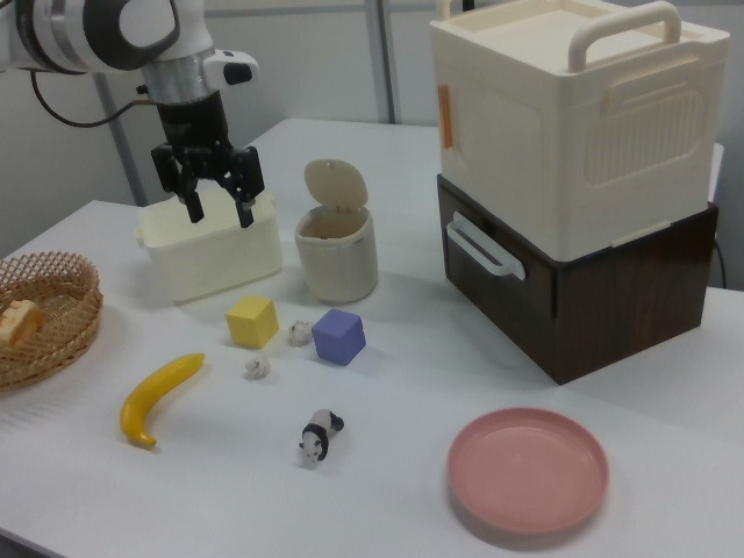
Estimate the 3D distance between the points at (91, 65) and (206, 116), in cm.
14.7
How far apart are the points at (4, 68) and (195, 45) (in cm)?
19.4
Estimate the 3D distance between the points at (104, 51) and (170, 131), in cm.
15.4
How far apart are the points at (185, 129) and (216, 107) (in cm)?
4.5
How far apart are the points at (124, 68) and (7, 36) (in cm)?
12.3
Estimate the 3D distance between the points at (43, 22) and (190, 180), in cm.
25.7
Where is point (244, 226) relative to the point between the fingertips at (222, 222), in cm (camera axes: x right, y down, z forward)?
3.4, 0.7, -2.7
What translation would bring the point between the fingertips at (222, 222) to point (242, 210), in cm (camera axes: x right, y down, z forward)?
3.3, -1.2, -3.7
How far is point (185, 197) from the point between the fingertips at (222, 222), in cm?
5.7
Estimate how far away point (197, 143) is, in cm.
82.7
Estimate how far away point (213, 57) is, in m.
0.796
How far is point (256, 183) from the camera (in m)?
0.875
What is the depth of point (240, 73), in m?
0.814
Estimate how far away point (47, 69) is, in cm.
74.7
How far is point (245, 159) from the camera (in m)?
0.838
